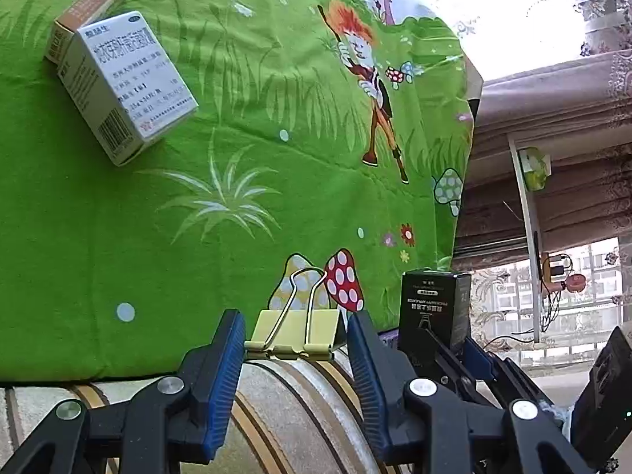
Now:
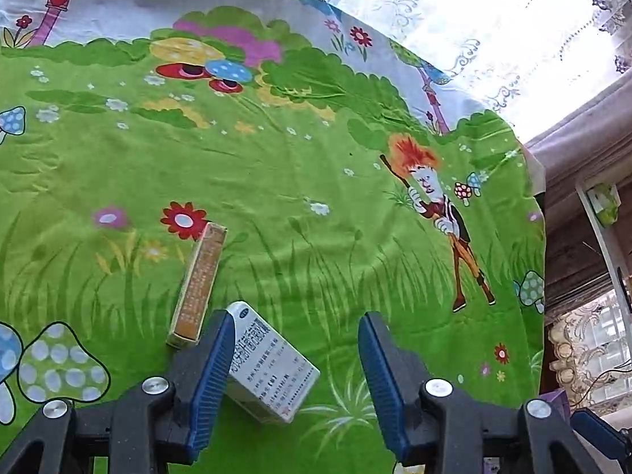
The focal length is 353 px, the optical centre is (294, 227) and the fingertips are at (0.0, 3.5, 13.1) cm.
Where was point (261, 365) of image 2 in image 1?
[133, 68]
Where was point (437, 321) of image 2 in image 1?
[343, 161]
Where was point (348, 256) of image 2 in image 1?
[261, 56]
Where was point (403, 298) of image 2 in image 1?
[311, 120]
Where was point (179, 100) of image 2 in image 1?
out of view
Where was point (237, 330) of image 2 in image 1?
[121, 28]
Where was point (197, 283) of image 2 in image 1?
out of view
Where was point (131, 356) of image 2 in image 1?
[4, 59]
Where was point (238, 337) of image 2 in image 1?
[119, 34]
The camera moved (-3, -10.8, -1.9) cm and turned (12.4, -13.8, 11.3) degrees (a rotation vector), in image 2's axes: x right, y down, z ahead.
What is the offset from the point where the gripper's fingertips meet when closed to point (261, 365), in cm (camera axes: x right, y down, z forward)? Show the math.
In image 1: (133, 68)
Lens distortion: too large to triangulate
Depth by eye ≈ 18.9 cm
Right of the camera ≈ -1.8 cm
Down from the camera ≈ 7.9 cm
Offset = (right, down, depth) - fingertips = (-1.8, 7.9, 18.9) - (0.0, 3.5, 13.1) = (-1.8, 4.4, 5.8) cm
Is that point where the fingertips would close? no
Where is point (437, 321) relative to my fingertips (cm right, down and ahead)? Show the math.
In image 1: (343, 161)
Lens distortion: too large to triangulate
Depth by eye ≈ 34.0 cm
Right of the camera ≈ 15.1 cm
Down from the camera ≈ 9.9 cm
Offset = (right, down, depth) - fingertips = (15.1, 9.9, 34.0) - (0.0, 3.5, 13.1) = (15.1, 6.4, 20.9) cm
Is that point where the fingertips would close? no
